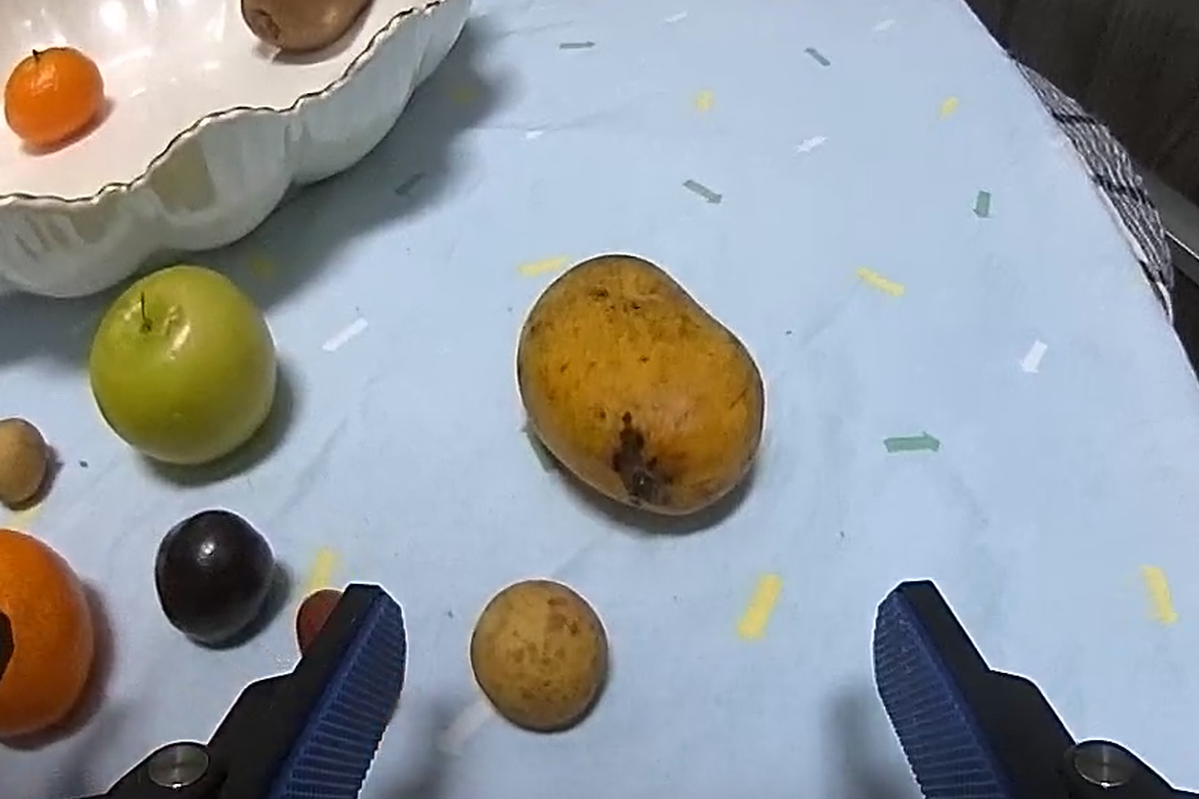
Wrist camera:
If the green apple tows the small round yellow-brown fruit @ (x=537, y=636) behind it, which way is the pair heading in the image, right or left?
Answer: left
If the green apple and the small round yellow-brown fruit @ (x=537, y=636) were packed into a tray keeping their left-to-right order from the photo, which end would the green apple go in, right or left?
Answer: left
